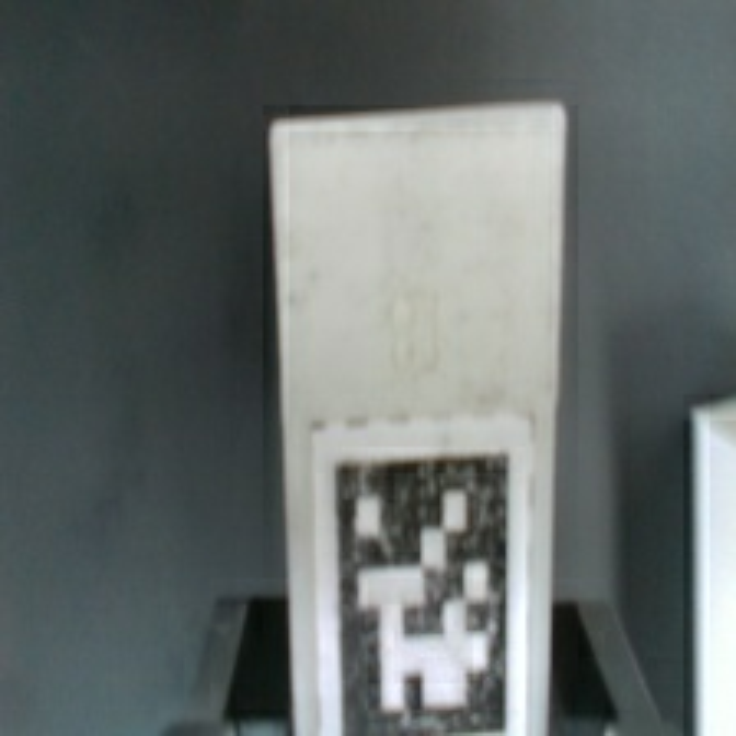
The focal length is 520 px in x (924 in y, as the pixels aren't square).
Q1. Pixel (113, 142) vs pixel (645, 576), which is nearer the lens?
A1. pixel (113, 142)

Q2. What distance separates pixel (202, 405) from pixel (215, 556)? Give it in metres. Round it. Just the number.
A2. 0.02

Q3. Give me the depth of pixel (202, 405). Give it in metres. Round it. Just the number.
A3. 0.11

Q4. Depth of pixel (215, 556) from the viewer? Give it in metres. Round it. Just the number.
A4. 0.12

